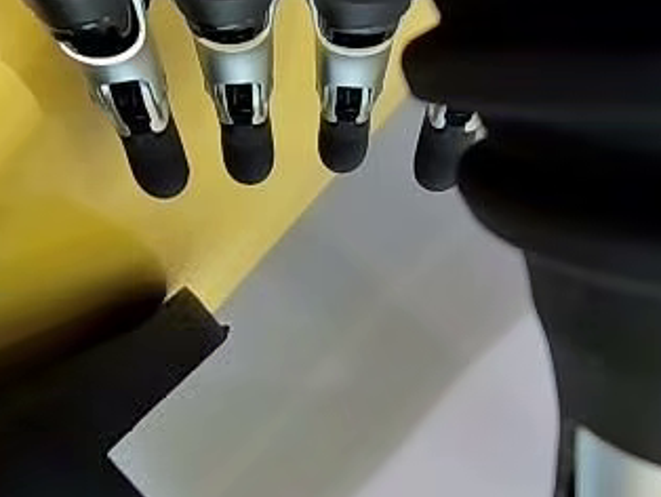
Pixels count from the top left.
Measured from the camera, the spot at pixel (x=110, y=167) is 192 mm away.
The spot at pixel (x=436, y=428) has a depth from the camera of 579 mm.
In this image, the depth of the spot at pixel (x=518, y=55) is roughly 57 mm.
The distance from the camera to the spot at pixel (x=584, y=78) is 54 mm.
